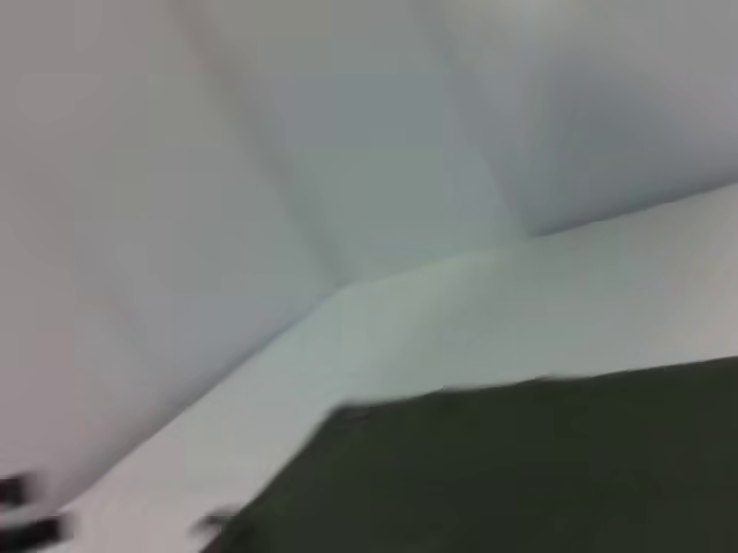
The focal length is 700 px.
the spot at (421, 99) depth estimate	100.9 cm
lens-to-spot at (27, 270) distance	89.2 cm
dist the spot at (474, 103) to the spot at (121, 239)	53.3 cm
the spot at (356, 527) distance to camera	51.0 cm
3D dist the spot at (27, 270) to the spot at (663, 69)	82.1 cm
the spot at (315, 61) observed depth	106.5 cm
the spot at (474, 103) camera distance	97.3 cm
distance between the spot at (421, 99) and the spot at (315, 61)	18.1 cm
